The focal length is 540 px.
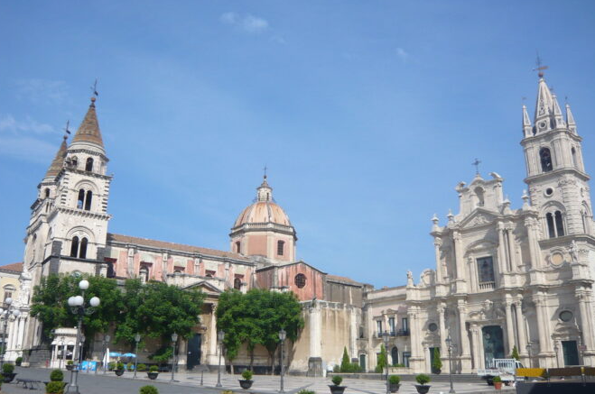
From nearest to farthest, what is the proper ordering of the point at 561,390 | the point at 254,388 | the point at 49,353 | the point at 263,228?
the point at 561,390
the point at 254,388
the point at 49,353
the point at 263,228

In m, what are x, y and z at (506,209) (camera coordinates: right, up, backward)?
(17.20, -1.04, -44.52)

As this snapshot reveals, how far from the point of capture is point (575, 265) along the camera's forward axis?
3915 cm

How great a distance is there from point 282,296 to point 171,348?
10866 millimetres

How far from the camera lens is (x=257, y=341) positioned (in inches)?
1860

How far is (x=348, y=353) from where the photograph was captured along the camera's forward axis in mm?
53088

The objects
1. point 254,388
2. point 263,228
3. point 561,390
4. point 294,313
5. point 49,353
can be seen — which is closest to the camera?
point 561,390

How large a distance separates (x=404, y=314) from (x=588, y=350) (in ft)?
56.2

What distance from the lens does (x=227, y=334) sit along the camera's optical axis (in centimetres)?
4826

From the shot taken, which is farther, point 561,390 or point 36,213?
point 36,213

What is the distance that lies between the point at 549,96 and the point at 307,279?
95.1 feet

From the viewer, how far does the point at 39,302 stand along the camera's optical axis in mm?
41689

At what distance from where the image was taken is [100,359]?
4281 cm

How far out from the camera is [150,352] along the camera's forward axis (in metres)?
45.9

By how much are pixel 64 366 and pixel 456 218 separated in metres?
34.1

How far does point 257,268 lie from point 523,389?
38927 mm

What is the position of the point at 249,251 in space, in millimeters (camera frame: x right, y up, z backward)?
(-5332, -6145, -60610)

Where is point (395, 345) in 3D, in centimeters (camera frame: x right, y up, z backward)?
(917, -1389, -5057)

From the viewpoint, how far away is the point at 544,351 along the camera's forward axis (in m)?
39.1

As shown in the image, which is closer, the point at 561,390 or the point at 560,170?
the point at 561,390

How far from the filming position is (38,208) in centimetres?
5681

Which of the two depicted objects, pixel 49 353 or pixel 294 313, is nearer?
pixel 49 353

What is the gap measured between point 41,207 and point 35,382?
36.5 m
